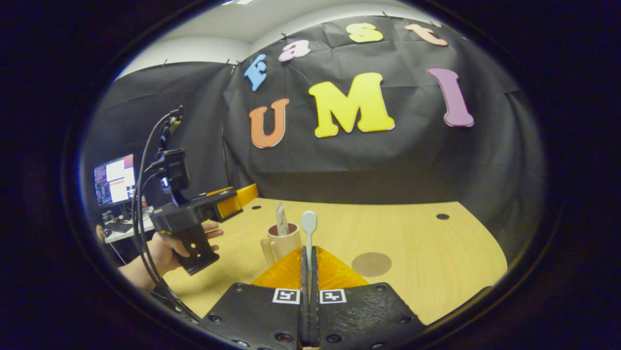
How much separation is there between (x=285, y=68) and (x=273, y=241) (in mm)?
1037

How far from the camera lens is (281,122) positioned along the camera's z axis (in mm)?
763

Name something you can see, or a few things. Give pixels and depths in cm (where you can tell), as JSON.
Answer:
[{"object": "monitor", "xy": [114, 180]}, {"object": "pale toothbrush", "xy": [308, 228], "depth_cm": 14.3}, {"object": "toothpaste", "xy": [281, 219]}, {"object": "round brown coaster", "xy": [371, 264], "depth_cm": 26.9}]

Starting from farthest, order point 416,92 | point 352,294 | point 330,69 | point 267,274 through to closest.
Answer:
point 330,69 → point 416,92 → point 267,274 → point 352,294

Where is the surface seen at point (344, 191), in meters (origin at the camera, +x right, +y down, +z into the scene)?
(0.134, 0.056, 0.646)

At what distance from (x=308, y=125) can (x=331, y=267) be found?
0.686 metres

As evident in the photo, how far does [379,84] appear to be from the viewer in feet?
1.591

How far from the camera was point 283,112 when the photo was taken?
75.5 cm

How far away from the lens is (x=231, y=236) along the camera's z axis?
44.2cm

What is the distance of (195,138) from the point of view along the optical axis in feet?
3.095

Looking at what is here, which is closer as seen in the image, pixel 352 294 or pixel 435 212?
pixel 352 294

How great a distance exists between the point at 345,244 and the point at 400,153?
0.405 metres

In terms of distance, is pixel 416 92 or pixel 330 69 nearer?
pixel 416 92

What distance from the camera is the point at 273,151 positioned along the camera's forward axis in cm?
79.7

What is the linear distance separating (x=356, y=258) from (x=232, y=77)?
5.646 ft

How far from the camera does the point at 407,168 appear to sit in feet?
1.646

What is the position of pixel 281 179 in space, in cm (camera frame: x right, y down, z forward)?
(-16.0, -0.3, 78.2)

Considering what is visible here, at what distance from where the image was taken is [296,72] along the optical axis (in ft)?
2.273
